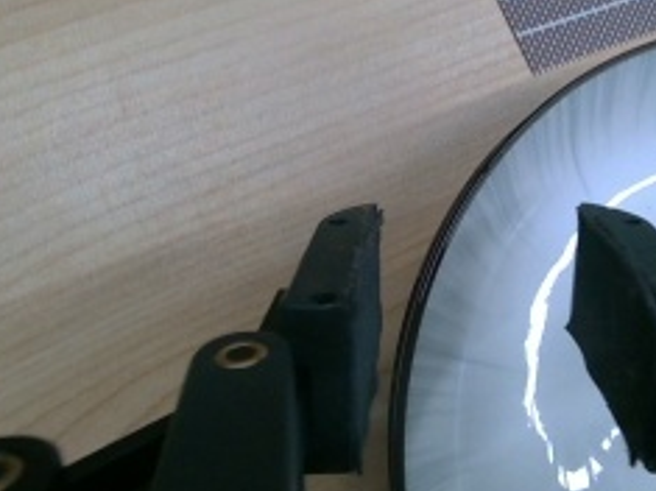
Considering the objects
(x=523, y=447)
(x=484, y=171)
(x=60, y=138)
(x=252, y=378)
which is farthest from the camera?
(x=60, y=138)

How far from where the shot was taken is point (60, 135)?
160mm

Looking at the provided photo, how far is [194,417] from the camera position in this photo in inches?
2.44

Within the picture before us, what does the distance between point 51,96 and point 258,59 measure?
5.2cm

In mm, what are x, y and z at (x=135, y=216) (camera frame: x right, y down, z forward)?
(-46, -7, 157)

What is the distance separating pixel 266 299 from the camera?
6.08 inches

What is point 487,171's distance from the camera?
0.380 ft

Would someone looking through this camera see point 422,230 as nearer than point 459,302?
No

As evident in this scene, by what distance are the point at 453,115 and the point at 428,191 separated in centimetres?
2.3

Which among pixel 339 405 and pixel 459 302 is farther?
pixel 459 302

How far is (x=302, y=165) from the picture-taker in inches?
6.33

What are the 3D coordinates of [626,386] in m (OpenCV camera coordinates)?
(0.040, 0.019, 0.077)

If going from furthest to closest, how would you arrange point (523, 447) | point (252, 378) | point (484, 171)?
point (523, 447), point (484, 171), point (252, 378)

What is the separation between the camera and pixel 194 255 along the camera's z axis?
15.6 centimetres

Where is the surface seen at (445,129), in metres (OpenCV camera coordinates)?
(0.033, -0.032, 0.164)

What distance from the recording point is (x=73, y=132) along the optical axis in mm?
160

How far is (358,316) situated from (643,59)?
0.293 ft

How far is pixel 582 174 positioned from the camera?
0.439ft

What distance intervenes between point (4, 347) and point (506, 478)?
0.12m

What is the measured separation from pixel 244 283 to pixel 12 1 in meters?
0.09

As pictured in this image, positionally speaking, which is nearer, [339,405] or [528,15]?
[339,405]

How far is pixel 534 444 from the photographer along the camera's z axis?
14.1 centimetres

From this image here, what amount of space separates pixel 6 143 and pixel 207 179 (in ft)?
0.16
